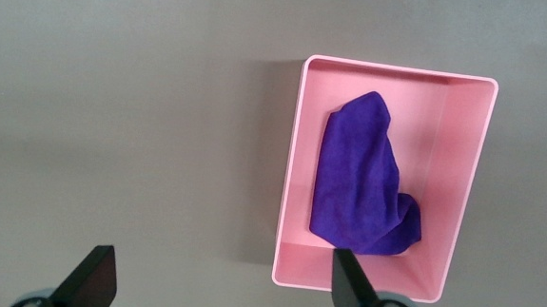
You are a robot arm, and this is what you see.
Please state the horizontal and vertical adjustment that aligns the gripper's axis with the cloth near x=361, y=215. It's 18.1 centimetres to the right and 13.0 centimetres down in the gripper's frame.
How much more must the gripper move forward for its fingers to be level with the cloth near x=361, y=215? About 38.8 centimetres.
